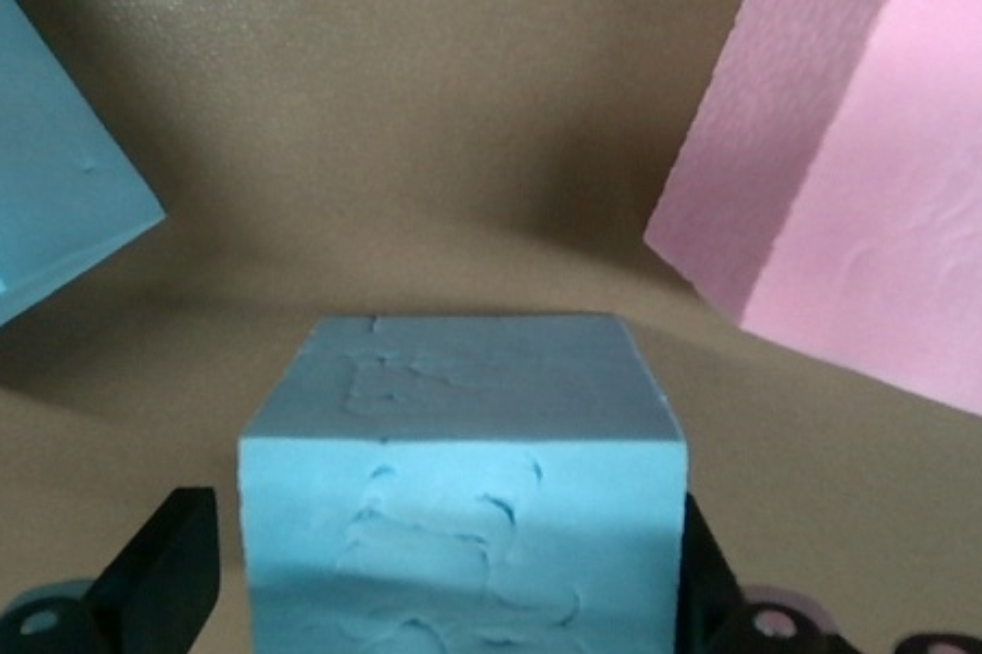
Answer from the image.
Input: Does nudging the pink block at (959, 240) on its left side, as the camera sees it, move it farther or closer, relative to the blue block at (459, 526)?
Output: Farther.
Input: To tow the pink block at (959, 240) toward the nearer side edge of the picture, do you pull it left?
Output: No.
